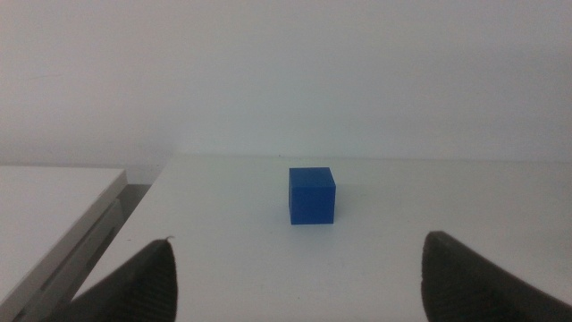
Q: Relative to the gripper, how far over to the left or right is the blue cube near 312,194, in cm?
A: 2.6 cm to the right.
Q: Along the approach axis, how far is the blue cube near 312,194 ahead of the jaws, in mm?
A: 300 mm.
